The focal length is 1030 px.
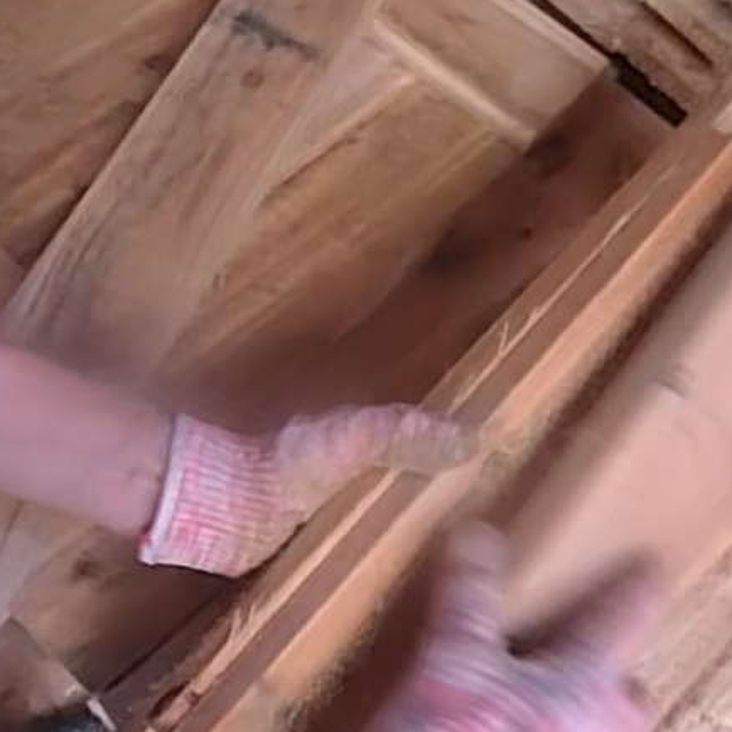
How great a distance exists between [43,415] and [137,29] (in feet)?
1.11

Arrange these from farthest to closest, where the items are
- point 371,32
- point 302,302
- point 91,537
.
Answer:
1. point 371,32
2. point 302,302
3. point 91,537

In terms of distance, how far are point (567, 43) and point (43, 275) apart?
0.36 meters

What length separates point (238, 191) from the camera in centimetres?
57.7

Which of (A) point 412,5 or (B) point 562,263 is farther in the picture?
(A) point 412,5

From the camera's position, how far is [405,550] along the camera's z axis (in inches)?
16.97

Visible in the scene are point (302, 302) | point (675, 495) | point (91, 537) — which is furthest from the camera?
point (302, 302)

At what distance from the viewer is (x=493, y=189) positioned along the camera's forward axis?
638 millimetres

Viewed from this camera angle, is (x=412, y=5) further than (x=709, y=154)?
Yes

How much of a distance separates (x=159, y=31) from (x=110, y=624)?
374 millimetres

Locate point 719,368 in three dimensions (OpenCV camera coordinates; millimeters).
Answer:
(152, 2, 455)

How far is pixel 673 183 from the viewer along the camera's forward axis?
1.632 ft

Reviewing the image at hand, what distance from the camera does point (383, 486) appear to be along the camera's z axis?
0.44m

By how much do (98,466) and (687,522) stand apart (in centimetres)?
26.3

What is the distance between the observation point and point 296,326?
59.4 cm

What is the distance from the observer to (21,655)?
1244 mm

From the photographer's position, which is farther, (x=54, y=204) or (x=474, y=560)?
(x=54, y=204)

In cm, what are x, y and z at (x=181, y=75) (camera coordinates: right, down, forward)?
(-10.9, -17.0, 60.6)

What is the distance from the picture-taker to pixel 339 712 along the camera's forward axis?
0.43 meters

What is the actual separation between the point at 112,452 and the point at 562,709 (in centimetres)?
20.9

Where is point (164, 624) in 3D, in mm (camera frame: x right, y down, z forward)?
(-103, 133, 515)

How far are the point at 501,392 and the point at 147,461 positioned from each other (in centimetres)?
15.6

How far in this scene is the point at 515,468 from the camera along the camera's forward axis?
0.46 m
